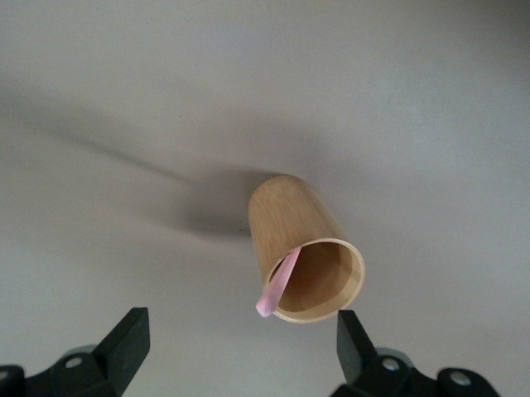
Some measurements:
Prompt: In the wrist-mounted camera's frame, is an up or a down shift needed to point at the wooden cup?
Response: up

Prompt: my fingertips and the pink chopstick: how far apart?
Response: roughly 70mm

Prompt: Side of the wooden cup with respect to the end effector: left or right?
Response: right

